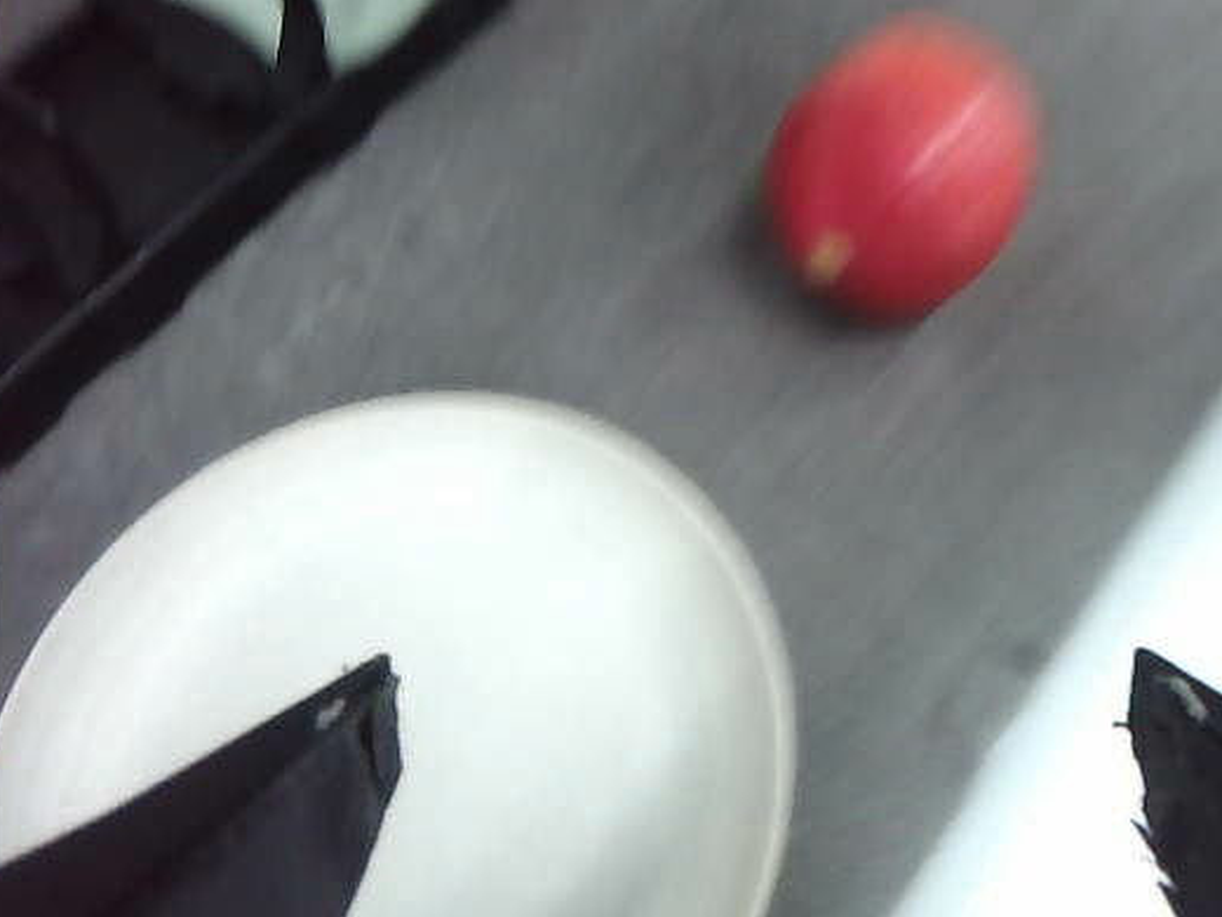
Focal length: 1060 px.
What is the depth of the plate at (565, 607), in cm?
27.7
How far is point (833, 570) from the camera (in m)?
0.319
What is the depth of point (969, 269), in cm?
32.6
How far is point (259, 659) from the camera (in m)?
0.301
